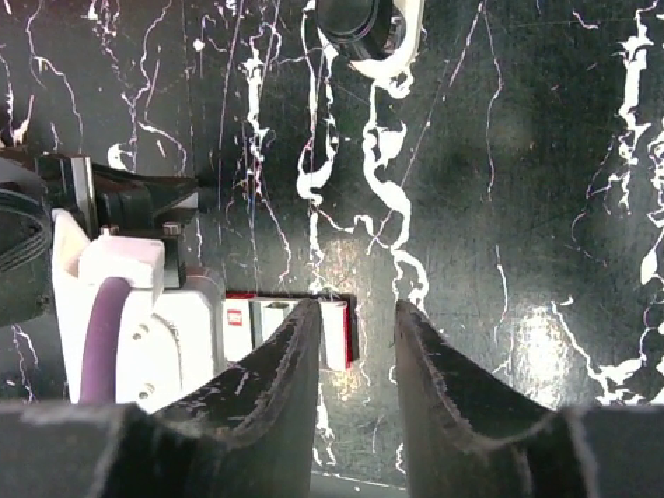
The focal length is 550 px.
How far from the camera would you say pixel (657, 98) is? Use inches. Estimated at 9.1 in.
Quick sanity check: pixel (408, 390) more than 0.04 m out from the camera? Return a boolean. true
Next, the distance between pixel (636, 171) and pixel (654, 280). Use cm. I get 5.2 cm.
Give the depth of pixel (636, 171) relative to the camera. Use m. Estimated at 0.241 m.
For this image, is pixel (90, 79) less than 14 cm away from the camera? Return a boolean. false
